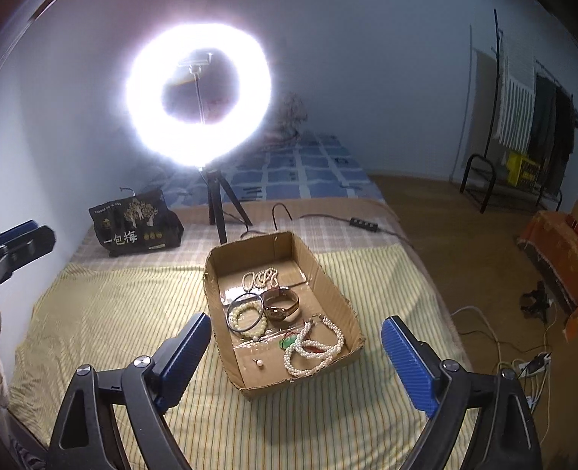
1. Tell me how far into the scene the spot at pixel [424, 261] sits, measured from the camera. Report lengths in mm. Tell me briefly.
The distance between the lens and the spot at pixel [424, 261] is 960 millimetres.
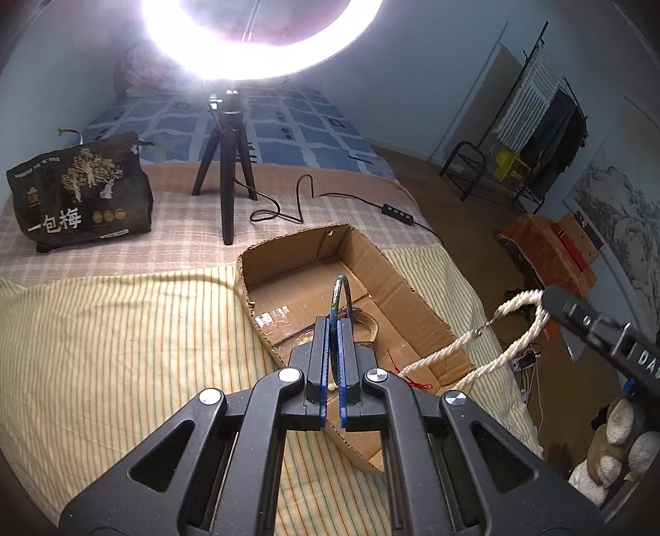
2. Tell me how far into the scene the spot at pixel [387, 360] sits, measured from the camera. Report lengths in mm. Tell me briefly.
The distance between the lens and the spot at pixel [387, 360] is 285 millimetres.
